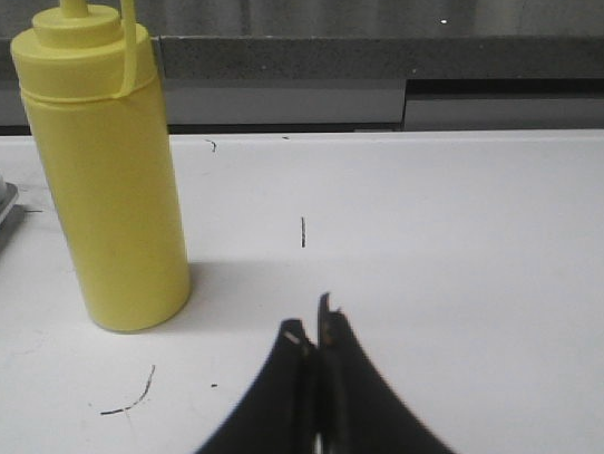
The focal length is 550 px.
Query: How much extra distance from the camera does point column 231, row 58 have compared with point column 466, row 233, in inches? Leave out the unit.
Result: 3
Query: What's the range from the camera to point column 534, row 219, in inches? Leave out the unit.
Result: 16
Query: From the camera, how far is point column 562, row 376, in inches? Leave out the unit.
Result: 12
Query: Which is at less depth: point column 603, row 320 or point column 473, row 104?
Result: point column 603, row 320
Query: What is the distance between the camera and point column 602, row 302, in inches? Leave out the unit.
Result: 13
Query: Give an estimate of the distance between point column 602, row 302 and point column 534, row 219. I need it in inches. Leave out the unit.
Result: 4
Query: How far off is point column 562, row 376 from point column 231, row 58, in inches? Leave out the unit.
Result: 14
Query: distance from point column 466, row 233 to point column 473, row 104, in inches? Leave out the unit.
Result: 7
